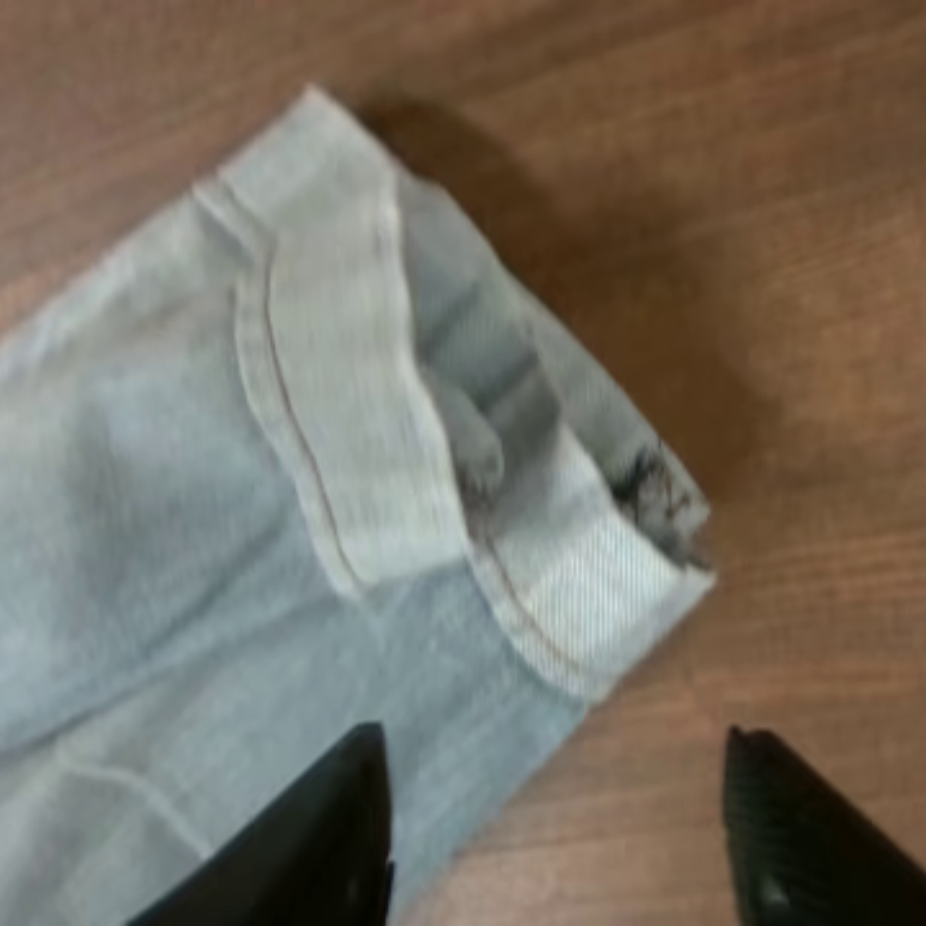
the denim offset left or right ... left by 2.5 inches
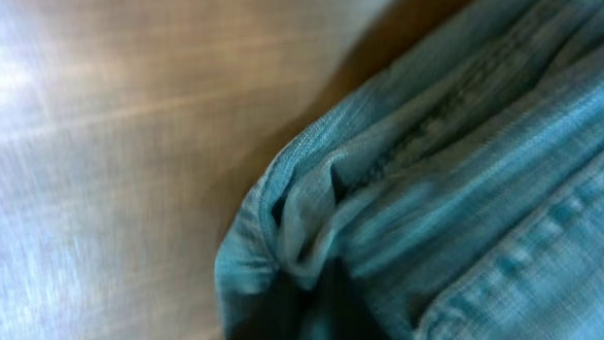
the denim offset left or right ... right by 2.7 inches
